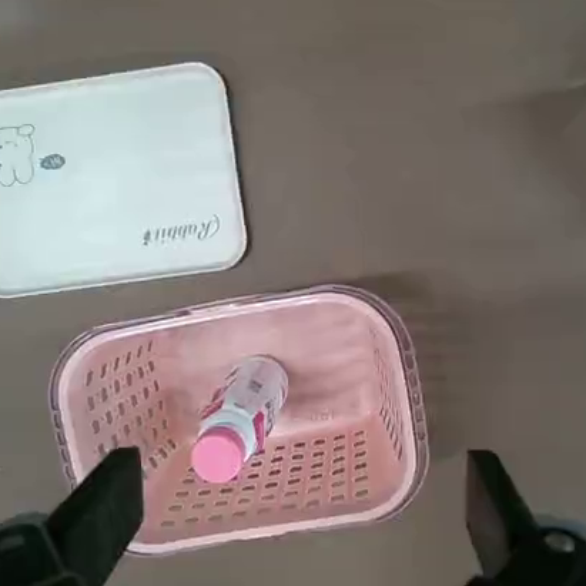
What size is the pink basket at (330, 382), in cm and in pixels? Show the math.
Real size ≈ 29.7 cm
Opposite edges: (60, 448), (419, 393)
Size in the image = √((419 − 60)² + (448 − 393)²) = 363 px
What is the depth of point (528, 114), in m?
0.58
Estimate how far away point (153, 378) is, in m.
0.60
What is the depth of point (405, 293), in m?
0.61
